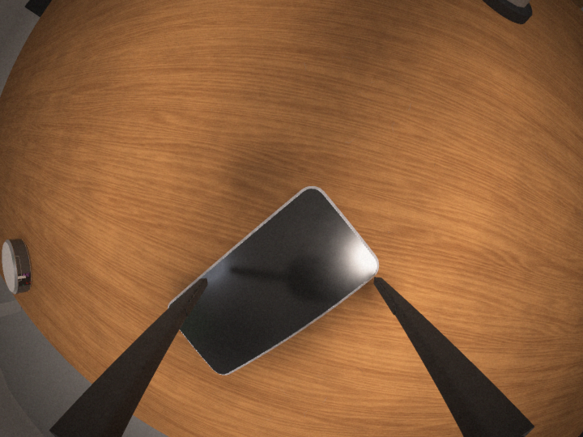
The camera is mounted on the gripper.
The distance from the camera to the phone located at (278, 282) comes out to 16 cm.
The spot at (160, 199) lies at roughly 18 cm from the camera.
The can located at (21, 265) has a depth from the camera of 19 cm.
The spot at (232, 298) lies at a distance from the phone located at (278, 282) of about 3 cm.
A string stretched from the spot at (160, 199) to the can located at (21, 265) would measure 30 cm.
